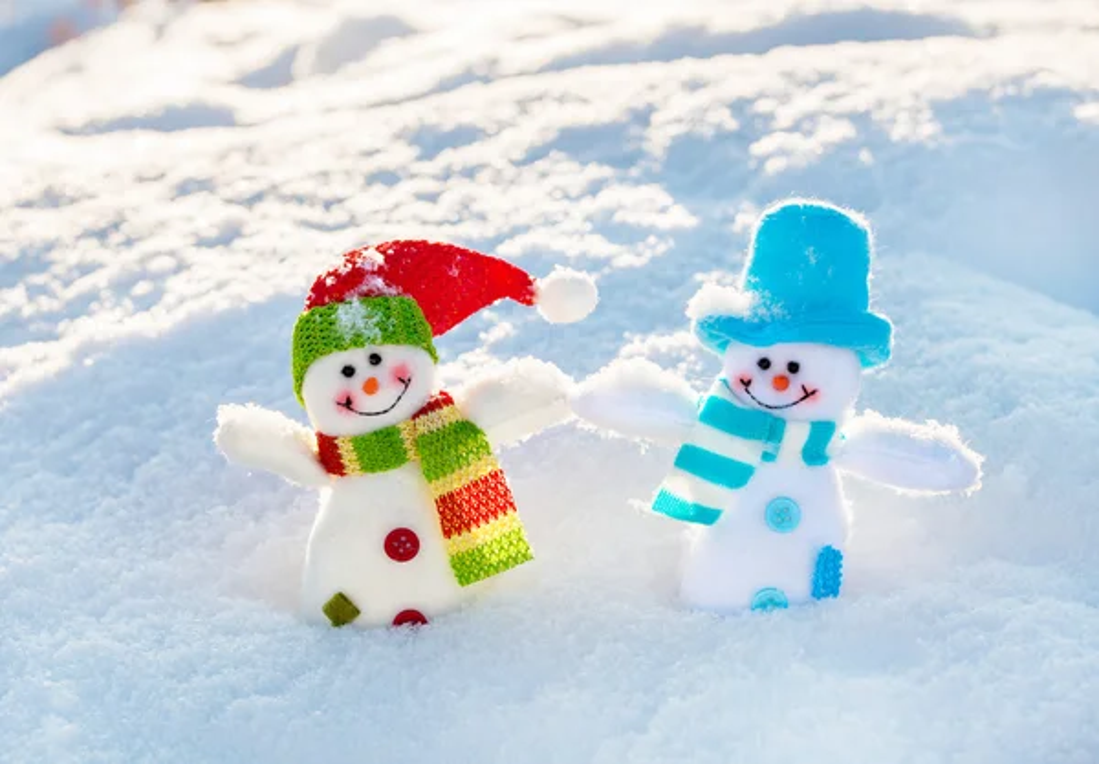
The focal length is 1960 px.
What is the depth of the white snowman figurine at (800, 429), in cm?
72.0
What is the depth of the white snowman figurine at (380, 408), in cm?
72.9
